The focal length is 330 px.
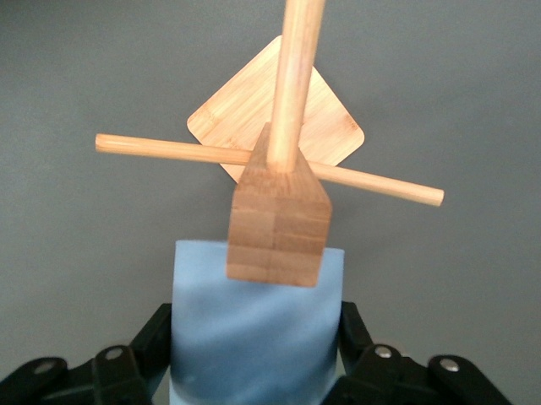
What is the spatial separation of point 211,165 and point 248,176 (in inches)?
13.09

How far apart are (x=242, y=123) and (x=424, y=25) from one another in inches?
9.39

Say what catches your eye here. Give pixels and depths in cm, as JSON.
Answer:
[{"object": "cup", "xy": [254, 347], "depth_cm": 11.7}]

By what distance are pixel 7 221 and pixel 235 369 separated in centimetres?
47.4

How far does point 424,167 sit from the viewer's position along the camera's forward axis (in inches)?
16.49

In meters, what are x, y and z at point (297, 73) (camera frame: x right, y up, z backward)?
(0.007, 0.035, -0.089)

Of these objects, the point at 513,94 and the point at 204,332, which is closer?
the point at 204,332

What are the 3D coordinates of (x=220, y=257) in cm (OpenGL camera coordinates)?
(-1.9, -2.0, -11.9)

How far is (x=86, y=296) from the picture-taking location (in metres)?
0.472

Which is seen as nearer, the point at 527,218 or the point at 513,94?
the point at 513,94

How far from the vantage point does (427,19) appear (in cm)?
37.1

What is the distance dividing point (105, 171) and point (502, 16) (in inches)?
20.10

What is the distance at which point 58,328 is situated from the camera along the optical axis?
19.19 inches

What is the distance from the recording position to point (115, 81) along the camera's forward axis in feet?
1.274

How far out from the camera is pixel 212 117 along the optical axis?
0.390 meters

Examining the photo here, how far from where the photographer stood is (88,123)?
15.82 inches

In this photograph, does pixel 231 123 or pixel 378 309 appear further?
pixel 378 309

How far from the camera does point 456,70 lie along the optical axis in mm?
386
